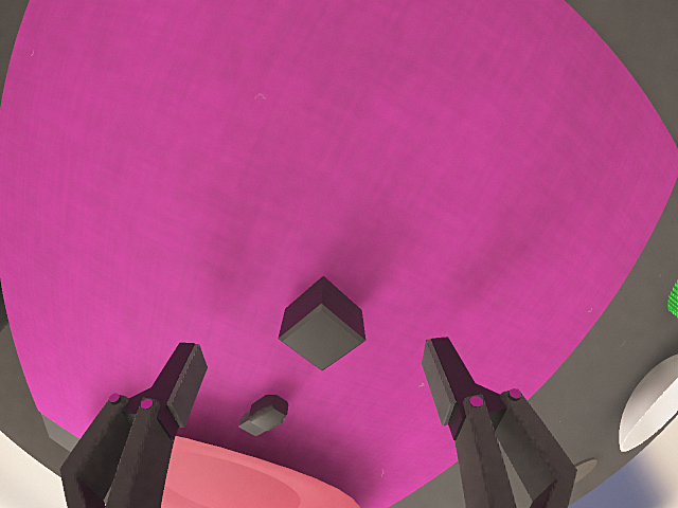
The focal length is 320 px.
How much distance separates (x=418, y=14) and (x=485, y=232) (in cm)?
8.9

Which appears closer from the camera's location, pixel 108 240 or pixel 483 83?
pixel 483 83

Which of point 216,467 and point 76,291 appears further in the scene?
point 216,467

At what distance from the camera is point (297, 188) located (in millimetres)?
112

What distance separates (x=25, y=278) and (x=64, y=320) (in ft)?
0.13

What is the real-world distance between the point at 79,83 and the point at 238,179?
90mm

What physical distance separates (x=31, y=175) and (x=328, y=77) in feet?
0.51

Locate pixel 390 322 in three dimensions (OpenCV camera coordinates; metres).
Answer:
(0.023, 0.030, 0.137)

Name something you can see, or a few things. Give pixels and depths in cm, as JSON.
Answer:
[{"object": "plug", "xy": [264, 415], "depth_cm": 14.4}, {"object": "plate", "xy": [241, 482], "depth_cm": 20.0}, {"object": "block", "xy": [322, 325], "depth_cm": 10.9}, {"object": "bowl", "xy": [645, 400], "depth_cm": 15.3}]

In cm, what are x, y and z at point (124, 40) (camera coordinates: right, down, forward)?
(-8.5, -8.5, 8.4)

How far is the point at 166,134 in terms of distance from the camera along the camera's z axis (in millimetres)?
102

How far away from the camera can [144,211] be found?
11.4 cm

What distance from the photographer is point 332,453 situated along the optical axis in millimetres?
183

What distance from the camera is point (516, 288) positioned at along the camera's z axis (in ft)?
0.43

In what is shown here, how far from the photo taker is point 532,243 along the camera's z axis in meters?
0.12

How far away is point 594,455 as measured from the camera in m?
0.24

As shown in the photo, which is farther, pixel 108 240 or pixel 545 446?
pixel 108 240

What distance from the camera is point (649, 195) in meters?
0.11
